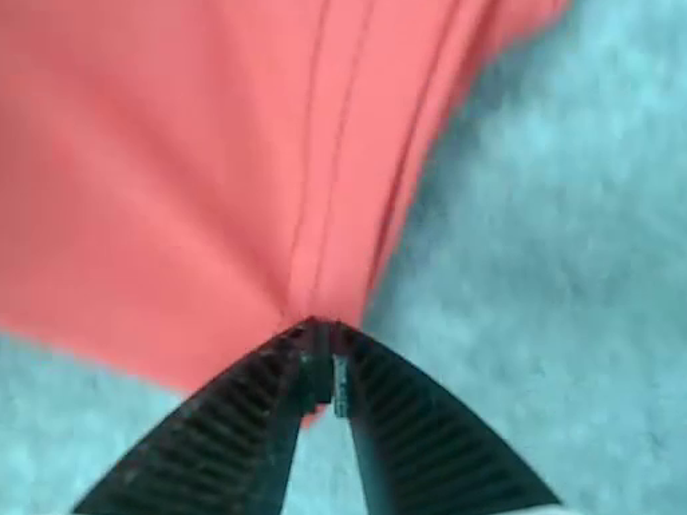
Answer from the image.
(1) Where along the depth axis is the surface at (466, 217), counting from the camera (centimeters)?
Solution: 12.7
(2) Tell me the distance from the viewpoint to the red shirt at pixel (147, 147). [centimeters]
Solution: 13.9
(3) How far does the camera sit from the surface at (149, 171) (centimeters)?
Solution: 14.1
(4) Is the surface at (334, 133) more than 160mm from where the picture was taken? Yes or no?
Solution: No
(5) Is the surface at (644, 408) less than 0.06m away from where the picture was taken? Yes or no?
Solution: No
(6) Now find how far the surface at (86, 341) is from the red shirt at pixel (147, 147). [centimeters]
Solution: 5.2
